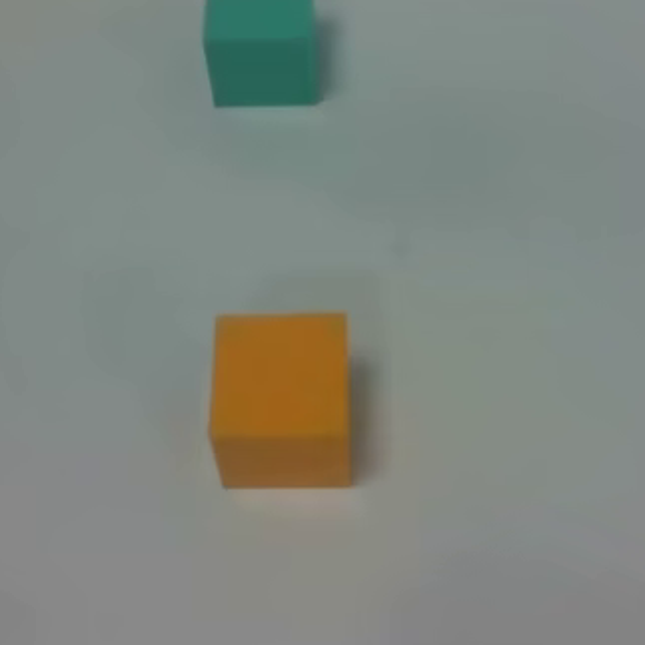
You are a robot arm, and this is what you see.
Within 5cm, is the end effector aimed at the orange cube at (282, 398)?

No.

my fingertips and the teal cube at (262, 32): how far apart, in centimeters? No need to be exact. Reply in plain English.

From the end effector fingertips to the teal cube at (262, 32) it is 33cm.

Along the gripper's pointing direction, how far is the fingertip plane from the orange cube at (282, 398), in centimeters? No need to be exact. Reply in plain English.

Counting only the direction the gripper points, the orange cube at (282, 398) is ahead of the jaw tips by 20cm.

